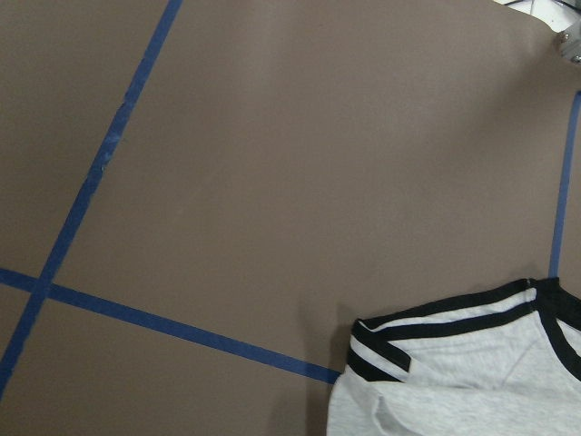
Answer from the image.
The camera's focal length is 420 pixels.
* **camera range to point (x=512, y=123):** 40.6 cm
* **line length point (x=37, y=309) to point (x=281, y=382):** 17.4 cm
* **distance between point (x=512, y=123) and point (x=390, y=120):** 12.9 cm
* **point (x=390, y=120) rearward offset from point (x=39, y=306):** 9.3 cm
